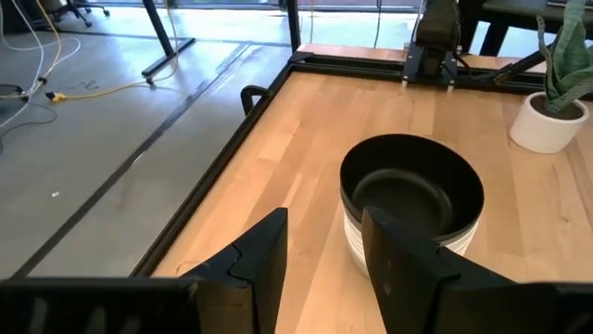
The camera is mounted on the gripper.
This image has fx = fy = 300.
Operator check: the black bowl @ (412, 189) left or right of TCP?
=> right
What is the distance between the camera and the black bowl @ (412, 189)?
=> 0.391 meters
